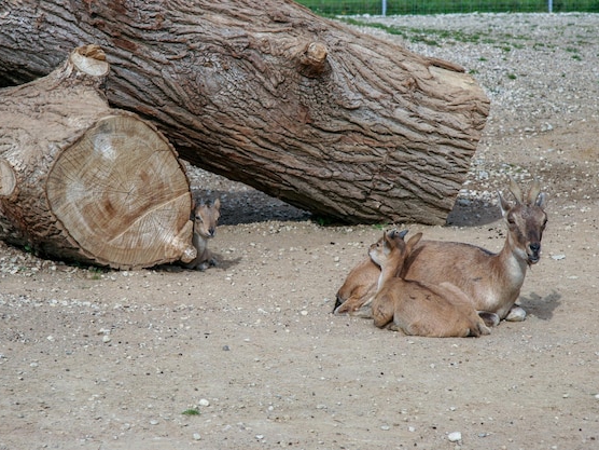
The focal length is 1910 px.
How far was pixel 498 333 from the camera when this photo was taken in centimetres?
1441

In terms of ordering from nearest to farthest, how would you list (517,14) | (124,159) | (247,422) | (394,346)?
(247,422), (394,346), (124,159), (517,14)

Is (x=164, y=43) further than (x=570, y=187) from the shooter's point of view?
No

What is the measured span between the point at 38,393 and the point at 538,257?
14.3ft

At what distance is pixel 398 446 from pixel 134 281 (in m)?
6.43

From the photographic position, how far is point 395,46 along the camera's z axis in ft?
65.5

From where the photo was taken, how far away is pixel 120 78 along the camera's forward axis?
59.7 feet

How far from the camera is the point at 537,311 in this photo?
51.2 feet

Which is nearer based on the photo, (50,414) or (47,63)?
(50,414)

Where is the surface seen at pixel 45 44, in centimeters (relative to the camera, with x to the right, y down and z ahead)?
(-240, -170, 1806)

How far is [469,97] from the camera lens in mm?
19547

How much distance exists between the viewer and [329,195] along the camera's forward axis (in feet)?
64.8

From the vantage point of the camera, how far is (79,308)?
49.4 feet

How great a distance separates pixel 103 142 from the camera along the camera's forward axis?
1628cm

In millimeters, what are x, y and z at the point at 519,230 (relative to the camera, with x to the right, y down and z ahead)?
(1690, 41, 14633)

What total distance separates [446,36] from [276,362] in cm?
2678

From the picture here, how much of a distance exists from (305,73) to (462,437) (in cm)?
810

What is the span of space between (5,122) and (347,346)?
4670 millimetres

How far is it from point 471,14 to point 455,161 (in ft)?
96.5

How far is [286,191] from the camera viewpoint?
1984 cm

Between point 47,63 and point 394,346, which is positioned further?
point 47,63

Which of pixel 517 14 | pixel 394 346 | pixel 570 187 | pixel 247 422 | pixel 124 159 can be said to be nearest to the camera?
pixel 247 422

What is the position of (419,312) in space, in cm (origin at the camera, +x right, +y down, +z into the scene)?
(89, 65, 1412)
